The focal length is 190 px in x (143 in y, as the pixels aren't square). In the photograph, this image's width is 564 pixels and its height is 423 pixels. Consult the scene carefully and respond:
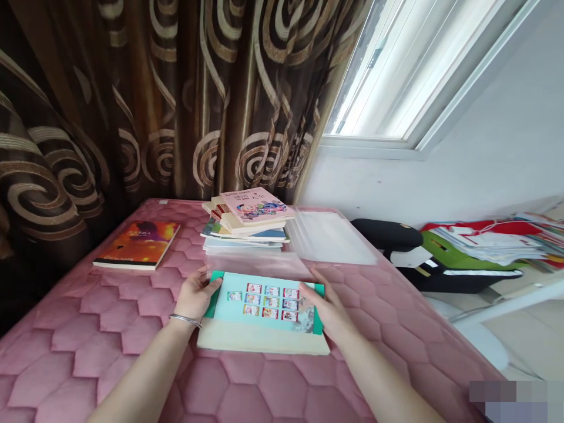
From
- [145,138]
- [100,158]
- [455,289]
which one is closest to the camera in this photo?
[100,158]

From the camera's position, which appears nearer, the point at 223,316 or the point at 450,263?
the point at 223,316

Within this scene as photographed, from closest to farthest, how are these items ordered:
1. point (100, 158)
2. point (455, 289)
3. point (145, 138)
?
1. point (100, 158)
2. point (145, 138)
3. point (455, 289)

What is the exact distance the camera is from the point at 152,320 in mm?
289

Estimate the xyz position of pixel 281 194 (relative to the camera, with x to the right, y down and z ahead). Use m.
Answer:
(-0.009, -0.095, 0.805)

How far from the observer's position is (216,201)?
54.1 centimetres

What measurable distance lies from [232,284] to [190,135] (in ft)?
2.106

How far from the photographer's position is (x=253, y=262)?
1.519ft

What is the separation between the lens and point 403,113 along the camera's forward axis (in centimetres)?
102.6

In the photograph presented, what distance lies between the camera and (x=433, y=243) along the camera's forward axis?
1.373m

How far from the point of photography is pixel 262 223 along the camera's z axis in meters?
0.460

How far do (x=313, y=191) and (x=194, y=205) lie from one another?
612mm

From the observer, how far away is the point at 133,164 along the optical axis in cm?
45.5

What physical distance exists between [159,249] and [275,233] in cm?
31.2

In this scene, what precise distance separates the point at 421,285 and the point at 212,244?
1839mm

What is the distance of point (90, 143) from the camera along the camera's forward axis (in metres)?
0.343

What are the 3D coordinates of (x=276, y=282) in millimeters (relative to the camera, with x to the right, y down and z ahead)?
(-13, 179, 359)

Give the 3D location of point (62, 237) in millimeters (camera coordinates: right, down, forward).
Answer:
(-452, 74, 279)

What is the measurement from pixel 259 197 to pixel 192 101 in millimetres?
448

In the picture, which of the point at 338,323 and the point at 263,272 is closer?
the point at 338,323

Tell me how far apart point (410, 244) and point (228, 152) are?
3.302 feet

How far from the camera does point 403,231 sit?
3.522 feet

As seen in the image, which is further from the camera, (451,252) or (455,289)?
(455,289)
